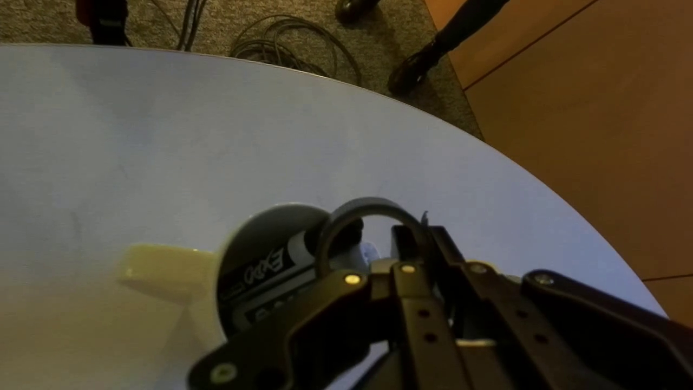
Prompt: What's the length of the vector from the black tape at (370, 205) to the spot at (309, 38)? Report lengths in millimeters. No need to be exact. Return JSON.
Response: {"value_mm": 1361}

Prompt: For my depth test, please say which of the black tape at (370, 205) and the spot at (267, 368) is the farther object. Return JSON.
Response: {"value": "black tape at (370, 205)"}

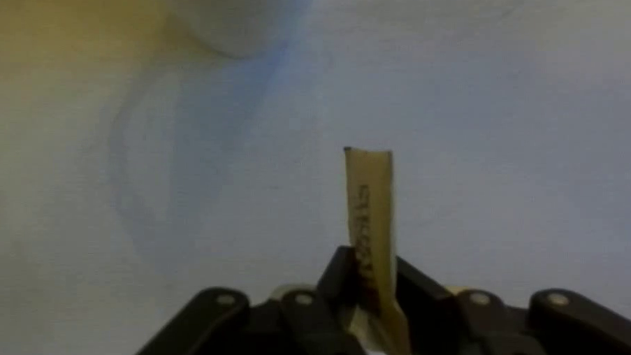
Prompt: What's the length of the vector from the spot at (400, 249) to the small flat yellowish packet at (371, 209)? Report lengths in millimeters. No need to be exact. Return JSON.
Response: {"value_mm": 126}

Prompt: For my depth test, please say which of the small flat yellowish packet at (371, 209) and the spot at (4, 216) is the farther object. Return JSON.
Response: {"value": "spot at (4, 216)"}

